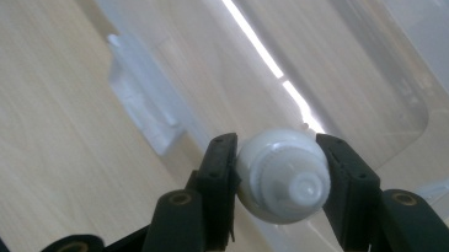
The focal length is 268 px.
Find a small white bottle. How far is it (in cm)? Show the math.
Location: (284, 183)
Edge pixels: (239, 177), (329, 177)
Apparent span = 329 - 239 = 90 px
Physical span ~ 2.8 cm
Distance from the camera = focal length * physical span / apparent span = 268 * 2.8 / 90 = 8.3 cm
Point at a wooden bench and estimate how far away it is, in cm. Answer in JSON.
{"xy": [46, 112], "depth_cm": 24.3}
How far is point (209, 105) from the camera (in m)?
0.247
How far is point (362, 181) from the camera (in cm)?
7.4
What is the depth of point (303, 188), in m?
0.074
